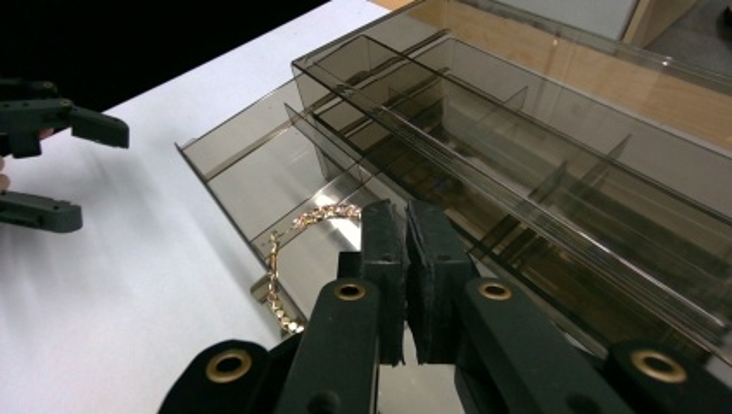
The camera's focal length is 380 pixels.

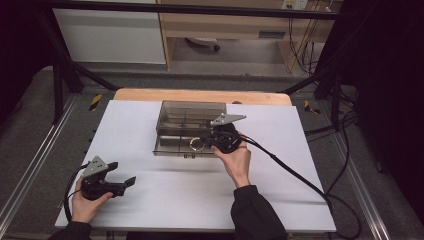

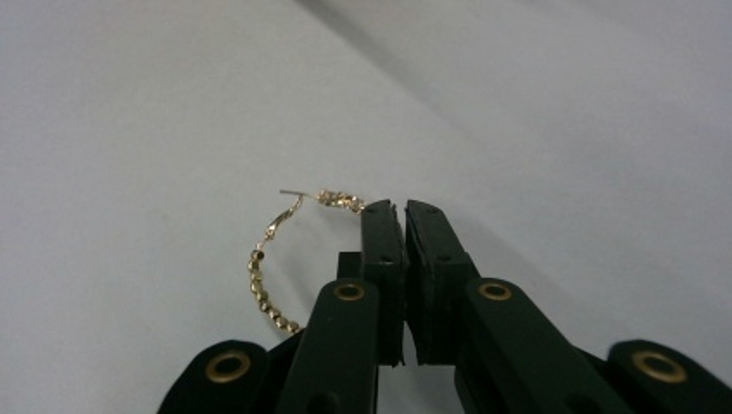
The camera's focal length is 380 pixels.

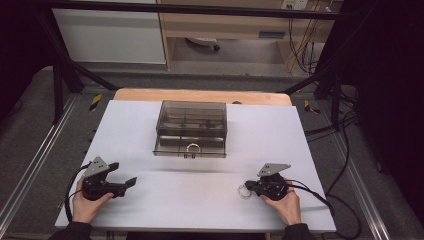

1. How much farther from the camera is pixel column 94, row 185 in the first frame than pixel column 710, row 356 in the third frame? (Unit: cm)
24 centimetres
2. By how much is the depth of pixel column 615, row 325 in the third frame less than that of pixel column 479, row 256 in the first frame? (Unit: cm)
6 centimetres
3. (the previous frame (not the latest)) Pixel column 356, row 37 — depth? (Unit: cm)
Approximately 16 centimetres
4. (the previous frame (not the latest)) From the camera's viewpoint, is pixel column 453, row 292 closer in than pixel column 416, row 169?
Yes
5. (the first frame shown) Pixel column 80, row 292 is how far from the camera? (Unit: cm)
Approximately 27 centimetres
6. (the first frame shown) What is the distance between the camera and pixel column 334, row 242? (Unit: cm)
Approximately 27 centimetres
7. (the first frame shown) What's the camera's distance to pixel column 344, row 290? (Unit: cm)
Approximately 7 centimetres
